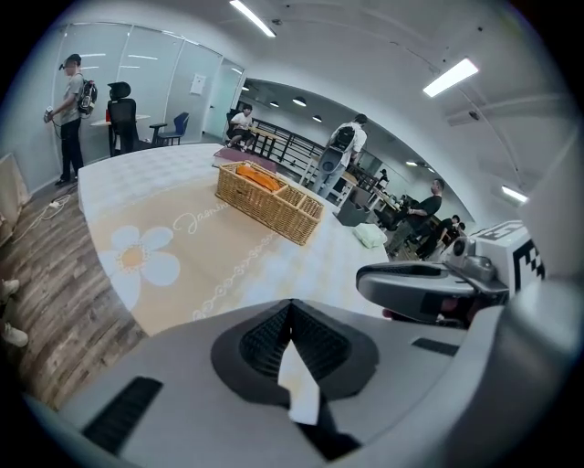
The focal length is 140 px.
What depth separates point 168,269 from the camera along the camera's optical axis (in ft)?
0.585

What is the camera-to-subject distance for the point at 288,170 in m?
3.653

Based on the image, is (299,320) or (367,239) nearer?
(299,320)

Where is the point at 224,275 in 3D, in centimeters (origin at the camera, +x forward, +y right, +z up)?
(22.1, -11.7, -7.1)

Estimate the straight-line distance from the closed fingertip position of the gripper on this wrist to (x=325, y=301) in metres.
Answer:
0.190

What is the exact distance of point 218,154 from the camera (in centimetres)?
49.0

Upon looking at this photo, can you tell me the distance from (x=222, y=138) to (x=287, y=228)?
474.3 centimetres

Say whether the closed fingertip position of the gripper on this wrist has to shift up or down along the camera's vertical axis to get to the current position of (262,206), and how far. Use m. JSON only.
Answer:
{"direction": "up", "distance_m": 0.126}

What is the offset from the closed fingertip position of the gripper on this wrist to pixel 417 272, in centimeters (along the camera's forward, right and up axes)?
(1.4, 13.6, 0.9)

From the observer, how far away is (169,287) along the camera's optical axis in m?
0.161

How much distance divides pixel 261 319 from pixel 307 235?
0.287 metres

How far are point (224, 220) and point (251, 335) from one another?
1.004 feet

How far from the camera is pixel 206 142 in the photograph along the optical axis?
9.554ft

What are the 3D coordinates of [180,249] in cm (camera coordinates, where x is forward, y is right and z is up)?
(21.2, -20.6, -2.7)

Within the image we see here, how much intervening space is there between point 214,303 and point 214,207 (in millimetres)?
244

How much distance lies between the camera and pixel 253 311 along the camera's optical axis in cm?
8.2

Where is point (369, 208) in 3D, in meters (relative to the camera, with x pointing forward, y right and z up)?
(0.632, 0.385, 0.129)

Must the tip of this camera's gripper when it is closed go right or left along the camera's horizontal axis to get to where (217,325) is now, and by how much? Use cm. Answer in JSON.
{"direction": "left", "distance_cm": 4.7}

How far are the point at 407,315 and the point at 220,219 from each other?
0.367 meters

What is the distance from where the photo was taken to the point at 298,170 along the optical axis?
3.633m

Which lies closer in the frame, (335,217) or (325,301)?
(325,301)

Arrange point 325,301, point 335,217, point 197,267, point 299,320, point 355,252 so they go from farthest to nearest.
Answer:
point 335,217 > point 355,252 > point 325,301 > point 197,267 > point 299,320

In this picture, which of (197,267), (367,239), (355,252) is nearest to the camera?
(197,267)

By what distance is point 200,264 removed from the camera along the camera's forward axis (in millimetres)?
213

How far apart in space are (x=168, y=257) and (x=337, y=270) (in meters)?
0.380

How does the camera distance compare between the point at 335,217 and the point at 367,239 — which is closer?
the point at 367,239

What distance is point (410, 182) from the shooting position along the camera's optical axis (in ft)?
11.106
